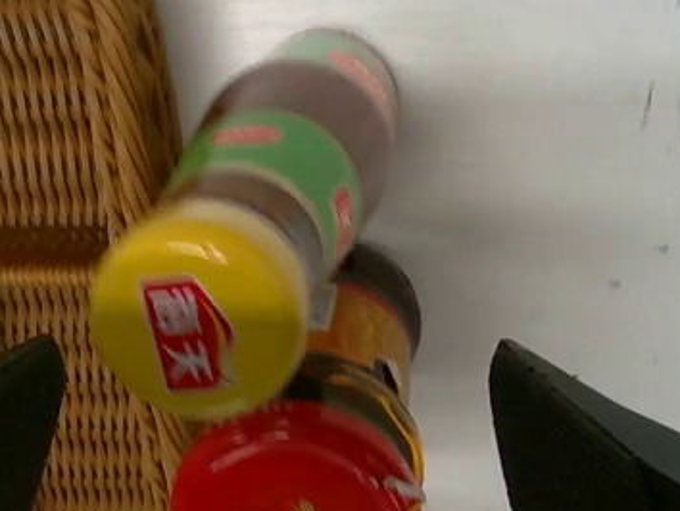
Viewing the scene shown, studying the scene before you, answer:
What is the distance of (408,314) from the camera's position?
0.939 ft

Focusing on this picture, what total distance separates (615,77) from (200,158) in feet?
0.607

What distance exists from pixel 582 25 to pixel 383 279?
0.374 ft

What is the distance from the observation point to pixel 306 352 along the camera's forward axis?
211mm

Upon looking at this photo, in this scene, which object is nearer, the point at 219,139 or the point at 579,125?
the point at 219,139

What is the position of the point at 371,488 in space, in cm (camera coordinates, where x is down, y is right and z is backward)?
(5.6, 0.8, -18.1)

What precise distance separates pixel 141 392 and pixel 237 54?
0.191m

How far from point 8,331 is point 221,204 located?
0.250 metres

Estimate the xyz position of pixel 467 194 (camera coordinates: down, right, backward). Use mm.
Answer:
(-23, 49, -293)

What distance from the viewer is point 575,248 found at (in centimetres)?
29.7

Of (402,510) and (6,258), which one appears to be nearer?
(402,510)

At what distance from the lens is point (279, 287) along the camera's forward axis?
0.369 ft

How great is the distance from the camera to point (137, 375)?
0.117 meters

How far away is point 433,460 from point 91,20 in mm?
231

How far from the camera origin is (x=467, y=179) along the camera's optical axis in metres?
0.291

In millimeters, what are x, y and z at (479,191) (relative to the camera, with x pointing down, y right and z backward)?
(-25, 53, -292)

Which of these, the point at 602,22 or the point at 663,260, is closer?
the point at 602,22

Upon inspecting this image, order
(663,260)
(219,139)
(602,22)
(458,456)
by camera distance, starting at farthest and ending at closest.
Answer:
(458,456) → (663,260) → (602,22) → (219,139)

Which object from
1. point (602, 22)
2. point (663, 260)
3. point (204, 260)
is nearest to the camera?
point (204, 260)

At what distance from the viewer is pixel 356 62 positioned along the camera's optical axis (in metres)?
0.234

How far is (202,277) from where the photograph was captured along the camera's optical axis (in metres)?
0.111

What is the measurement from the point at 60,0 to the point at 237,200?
19.0 centimetres

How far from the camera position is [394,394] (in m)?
0.210
